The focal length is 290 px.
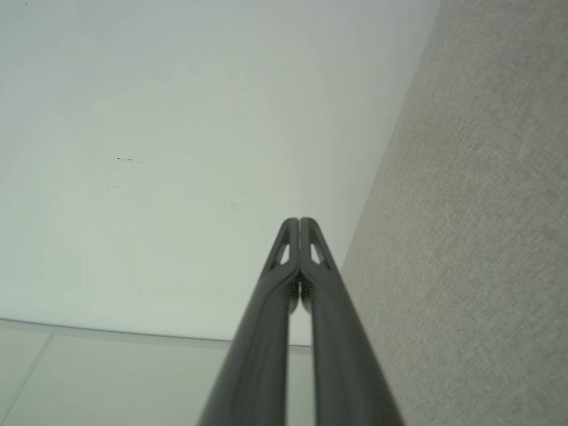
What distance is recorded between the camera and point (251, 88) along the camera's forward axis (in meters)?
0.559

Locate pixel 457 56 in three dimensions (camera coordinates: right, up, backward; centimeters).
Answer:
(14.2, 12.8, -22.5)

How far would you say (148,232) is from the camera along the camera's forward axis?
773 mm

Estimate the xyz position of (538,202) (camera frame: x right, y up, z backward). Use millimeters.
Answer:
(131, 5, -140)

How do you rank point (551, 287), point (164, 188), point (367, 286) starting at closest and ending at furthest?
point (551, 287) < point (367, 286) < point (164, 188)

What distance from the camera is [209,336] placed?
3.319ft

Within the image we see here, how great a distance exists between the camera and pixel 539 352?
0.431 ft

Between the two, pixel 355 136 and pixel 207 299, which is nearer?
pixel 355 136

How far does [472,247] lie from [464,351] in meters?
0.067

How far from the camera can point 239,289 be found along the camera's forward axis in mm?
885

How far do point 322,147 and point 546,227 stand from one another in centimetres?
50.6

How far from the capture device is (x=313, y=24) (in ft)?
1.616

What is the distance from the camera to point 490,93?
183mm

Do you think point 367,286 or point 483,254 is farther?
point 367,286

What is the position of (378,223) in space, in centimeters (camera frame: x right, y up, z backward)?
(11.7, -1.3, -35.1)

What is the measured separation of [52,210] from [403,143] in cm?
85.2

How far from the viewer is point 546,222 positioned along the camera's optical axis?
0.135 meters

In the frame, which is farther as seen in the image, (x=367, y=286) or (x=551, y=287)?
(x=367, y=286)

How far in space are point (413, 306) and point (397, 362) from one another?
56 mm

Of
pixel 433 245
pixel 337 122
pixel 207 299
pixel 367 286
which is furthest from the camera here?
pixel 207 299

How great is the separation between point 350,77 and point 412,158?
32.3cm

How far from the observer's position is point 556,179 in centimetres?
13.2

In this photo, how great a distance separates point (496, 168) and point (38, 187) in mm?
914
